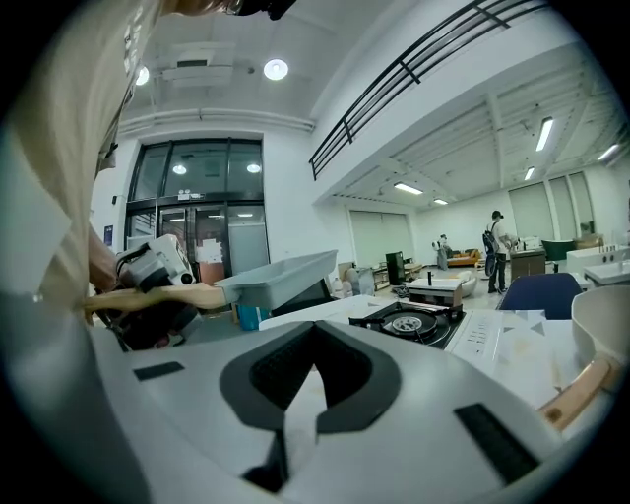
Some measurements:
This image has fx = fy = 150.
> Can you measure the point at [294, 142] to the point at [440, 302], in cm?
477.8
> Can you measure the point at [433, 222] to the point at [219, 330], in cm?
730.0
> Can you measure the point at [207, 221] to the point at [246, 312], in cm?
229.4
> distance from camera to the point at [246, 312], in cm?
199.0
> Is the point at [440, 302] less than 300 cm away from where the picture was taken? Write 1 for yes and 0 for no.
1
